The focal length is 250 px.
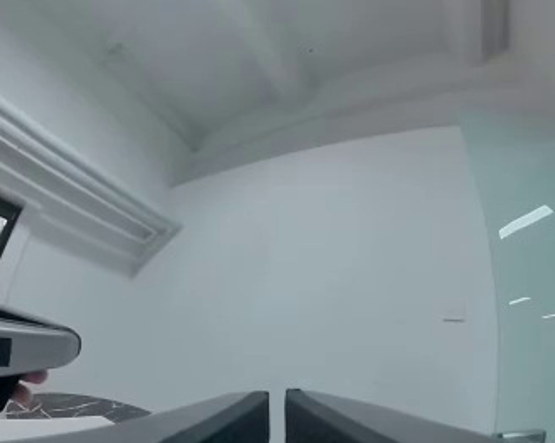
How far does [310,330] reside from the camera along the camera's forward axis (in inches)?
44.56

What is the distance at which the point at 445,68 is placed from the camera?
5.679 feet

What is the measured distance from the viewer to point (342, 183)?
1472 millimetres

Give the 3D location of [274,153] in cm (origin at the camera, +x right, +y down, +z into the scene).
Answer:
(-2.0, -57.2, 214.8)

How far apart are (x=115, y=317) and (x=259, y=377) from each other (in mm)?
1493

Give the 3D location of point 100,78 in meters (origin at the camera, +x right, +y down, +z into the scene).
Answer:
(-1.598, -1.383, 2.019)

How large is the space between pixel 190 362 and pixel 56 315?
1159mm

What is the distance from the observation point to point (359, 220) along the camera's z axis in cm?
130.2

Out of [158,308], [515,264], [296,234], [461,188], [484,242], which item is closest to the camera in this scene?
[515,264]

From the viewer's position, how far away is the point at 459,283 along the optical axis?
0.928 m

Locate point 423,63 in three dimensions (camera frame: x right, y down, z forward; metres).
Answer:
(1.169, -1.330, 1.837)

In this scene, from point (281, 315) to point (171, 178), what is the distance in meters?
1.904

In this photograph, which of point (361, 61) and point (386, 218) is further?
point (361, 61)

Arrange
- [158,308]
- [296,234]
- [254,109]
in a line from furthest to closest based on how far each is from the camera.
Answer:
[254,109], [158,308], [296,234]

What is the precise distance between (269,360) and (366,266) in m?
0.666

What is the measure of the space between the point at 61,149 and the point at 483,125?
214.8cm

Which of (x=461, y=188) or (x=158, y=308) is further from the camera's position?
(x=158, y=308)

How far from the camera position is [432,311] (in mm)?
925

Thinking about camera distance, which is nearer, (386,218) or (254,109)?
(386,218)

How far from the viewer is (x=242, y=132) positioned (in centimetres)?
248.3

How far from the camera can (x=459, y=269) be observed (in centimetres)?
95.4

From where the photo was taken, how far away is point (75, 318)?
5.208 feet

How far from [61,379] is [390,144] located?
2.805 metres
